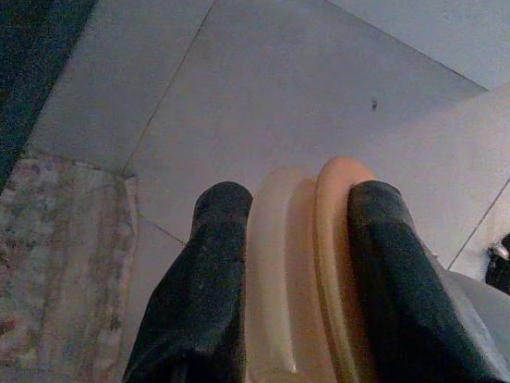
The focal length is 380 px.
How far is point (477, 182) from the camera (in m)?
0.615
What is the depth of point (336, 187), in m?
0.094
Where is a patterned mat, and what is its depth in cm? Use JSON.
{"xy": [48, 253], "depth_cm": 68.7}
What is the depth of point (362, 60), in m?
0.623
